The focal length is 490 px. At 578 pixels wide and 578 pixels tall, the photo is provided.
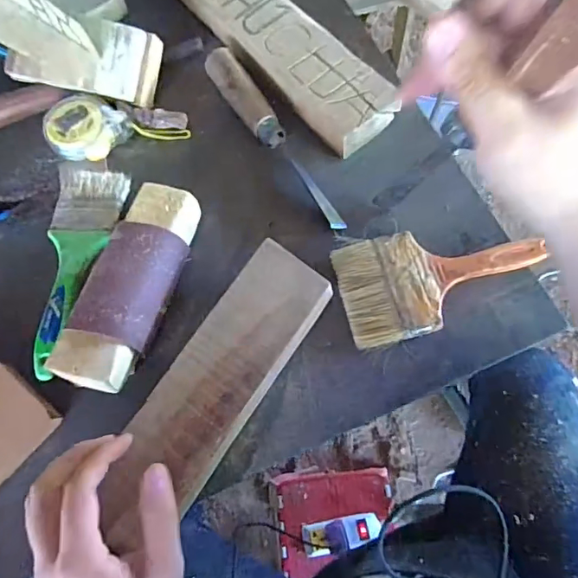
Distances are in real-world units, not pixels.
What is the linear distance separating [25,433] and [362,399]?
0.27 m

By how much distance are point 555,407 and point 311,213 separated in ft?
1.28

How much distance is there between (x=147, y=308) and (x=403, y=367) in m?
0.21

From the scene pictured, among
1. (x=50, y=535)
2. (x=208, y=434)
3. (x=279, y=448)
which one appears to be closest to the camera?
(x=50, y=535)

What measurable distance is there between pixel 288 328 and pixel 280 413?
72 millimetres

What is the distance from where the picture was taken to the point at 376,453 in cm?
109.7

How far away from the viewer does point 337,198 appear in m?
0.46

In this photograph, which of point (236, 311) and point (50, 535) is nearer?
point (50, 535)

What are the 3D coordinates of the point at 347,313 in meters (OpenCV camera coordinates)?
(0.049, 0.020, 0.409)

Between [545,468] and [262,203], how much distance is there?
1.394ft

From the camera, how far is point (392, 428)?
110.7 cm

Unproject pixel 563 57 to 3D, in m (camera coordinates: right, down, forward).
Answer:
(0.115, -0.097, 0.206)

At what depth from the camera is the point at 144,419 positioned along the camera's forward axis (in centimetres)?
35.9

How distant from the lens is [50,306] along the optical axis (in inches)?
16.35

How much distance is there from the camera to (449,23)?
212mm

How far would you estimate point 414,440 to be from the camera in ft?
3.61

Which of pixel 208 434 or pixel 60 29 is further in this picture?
pixel 60 29

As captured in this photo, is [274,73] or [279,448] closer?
[279,448]

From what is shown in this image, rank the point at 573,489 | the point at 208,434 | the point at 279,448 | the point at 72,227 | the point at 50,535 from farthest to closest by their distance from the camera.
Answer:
the point at 573,489, the point at 72,227, the point at 279,448, the point at 208,434, the point at 50,535

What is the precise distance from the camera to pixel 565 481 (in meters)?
0.54

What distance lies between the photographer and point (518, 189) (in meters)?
0.24

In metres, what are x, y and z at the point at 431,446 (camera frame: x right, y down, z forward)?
(0.318, 0.353, 1.099)
